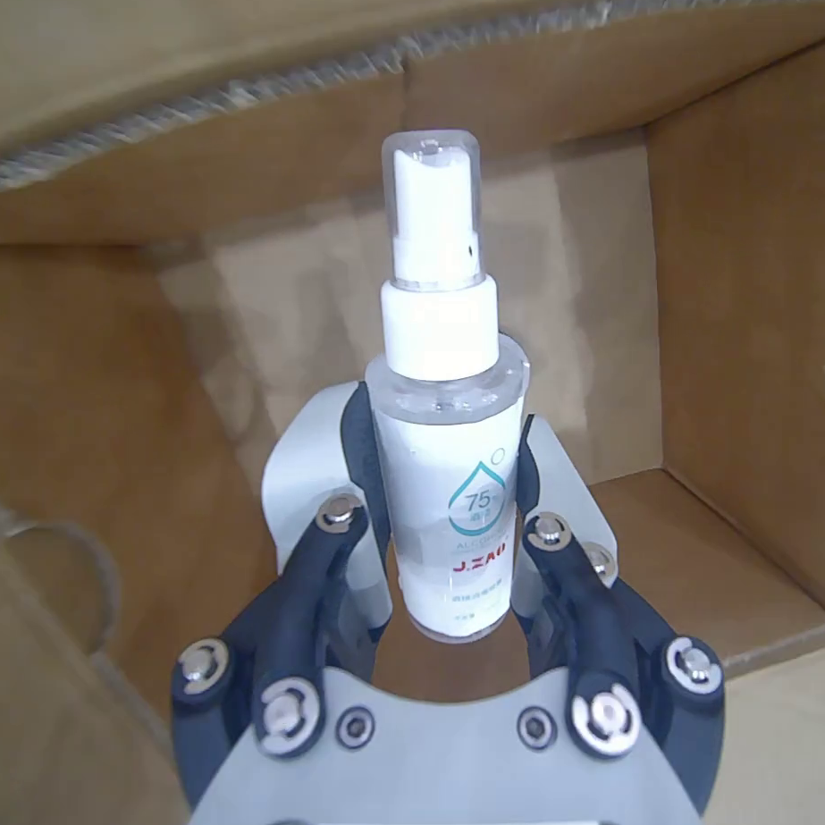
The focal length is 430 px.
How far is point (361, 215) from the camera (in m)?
0.234
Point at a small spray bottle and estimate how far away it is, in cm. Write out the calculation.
Position in the image: (450, 382)
Endpoints: (366, 380), (526, 391)
Size in pixels = sqrt((526 - 366)**2 + (391 - 380)**2) = 160 px
Real size ~ 4.1 cm
Depth = focal length * real size / size in pixels = 430 * 4.1 / 160 = 11.0 cm
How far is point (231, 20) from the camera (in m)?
0.074
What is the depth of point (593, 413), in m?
0.297
